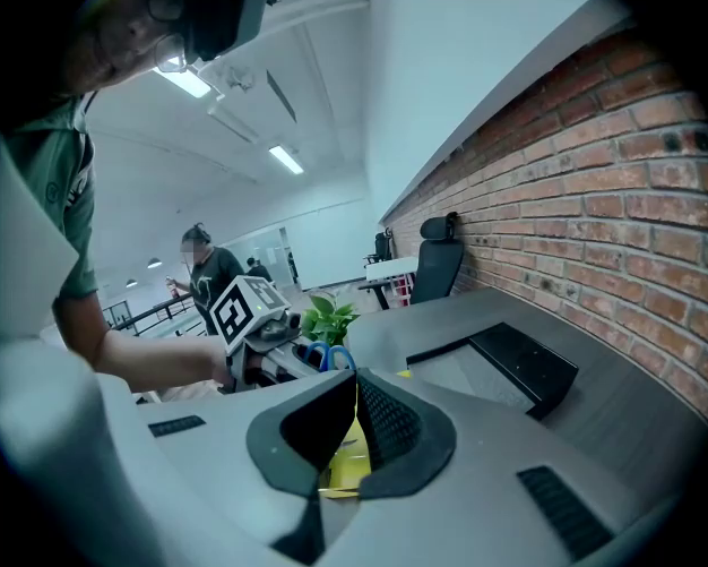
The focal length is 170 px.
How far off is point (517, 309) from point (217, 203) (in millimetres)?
5916

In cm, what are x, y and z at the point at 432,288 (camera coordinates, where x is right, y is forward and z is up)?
(45.5, 93.7, -2.5)

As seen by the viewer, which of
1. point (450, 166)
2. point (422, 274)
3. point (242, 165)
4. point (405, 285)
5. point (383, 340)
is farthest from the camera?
point (242, 165)

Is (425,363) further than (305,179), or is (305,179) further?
(305,179)

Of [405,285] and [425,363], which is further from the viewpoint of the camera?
[405,285]

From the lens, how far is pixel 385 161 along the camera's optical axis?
157.9cm

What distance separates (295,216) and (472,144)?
4.10m

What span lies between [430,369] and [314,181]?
14.657ft

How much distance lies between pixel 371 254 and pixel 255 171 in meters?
3.35

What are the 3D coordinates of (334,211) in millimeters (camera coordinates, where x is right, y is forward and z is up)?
(-477, 3918, 1736)

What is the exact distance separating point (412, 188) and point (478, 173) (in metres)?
0.76

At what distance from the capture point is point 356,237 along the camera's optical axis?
159.70 inches

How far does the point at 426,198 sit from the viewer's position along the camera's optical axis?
1.17m

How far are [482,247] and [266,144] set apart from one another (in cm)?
294.5

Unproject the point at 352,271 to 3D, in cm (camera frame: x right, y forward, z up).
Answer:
(-4.3, 428.4, 31.3)

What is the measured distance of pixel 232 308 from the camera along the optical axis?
6.44 inches

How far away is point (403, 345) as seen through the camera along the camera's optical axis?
0.46 metres

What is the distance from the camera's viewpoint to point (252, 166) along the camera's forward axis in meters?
2.96

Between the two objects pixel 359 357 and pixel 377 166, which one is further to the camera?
pixel 377 166

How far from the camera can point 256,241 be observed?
4043 millimetres

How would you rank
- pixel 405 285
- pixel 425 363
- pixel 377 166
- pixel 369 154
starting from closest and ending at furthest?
pixel 425 363 < pixel 405 285 < pixel 377 166 < pixel 369 154

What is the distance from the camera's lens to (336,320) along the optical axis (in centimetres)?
38.9

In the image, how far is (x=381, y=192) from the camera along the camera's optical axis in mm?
2283
